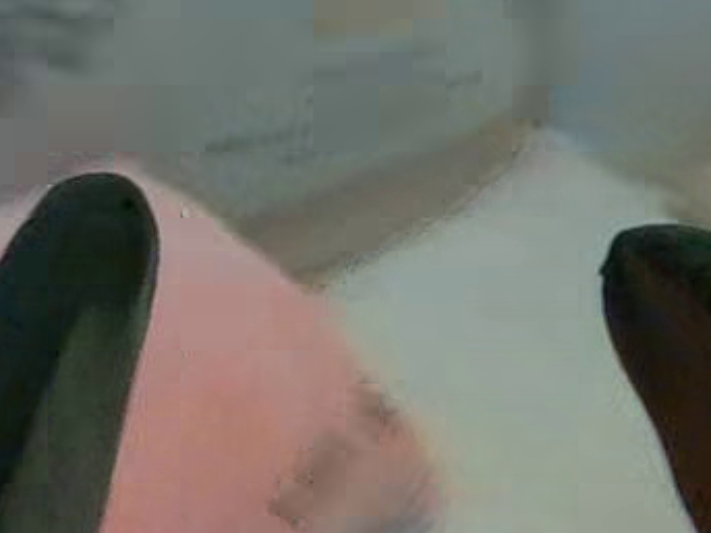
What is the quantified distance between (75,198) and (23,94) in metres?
0.355

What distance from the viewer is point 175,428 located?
0.310 meters

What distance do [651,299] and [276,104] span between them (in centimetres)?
53.5

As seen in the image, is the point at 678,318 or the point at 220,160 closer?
the point at 678,318

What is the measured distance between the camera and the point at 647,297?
96 millimetres

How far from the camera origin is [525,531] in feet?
1.458

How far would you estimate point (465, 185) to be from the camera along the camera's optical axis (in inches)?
32.58

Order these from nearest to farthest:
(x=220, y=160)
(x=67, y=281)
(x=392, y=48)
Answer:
1. (x=67, y=281)
2. (x=220, y=160)
3. (x=392, y=48)

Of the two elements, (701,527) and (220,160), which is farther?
(220,160)

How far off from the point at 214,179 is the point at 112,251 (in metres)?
0.484

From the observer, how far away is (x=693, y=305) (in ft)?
0.278

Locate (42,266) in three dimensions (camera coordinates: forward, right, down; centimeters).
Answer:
(7.6, -2.9, 0.0)

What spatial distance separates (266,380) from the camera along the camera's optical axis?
348 mm

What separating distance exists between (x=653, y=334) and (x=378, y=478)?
1.011ft

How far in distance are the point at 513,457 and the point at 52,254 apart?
43.9 cm

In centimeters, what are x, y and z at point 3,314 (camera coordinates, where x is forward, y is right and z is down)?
(6.9, -2.9, 0.4)

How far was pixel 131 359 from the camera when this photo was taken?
3.45 inches

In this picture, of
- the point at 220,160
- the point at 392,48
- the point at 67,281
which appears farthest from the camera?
the point at 392,48

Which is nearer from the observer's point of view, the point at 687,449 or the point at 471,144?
the point at 687,449

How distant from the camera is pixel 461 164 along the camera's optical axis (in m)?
0.862

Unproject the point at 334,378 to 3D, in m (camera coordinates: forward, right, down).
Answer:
(0.370, -0.009, 0.047)

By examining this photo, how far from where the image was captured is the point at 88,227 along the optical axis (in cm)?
8.5

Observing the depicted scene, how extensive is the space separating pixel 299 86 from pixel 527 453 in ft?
1.018
